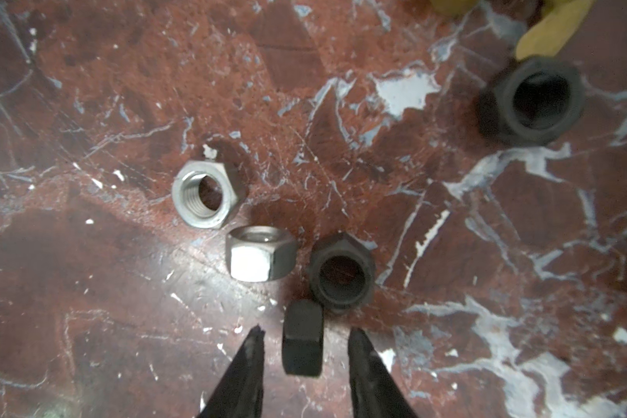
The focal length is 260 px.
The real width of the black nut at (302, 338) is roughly 0.014 m.
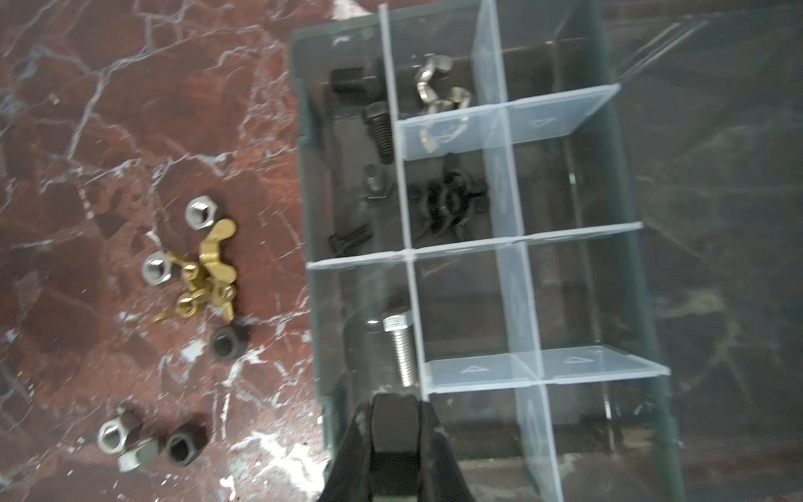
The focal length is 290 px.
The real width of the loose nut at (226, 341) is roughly 0.026 m.
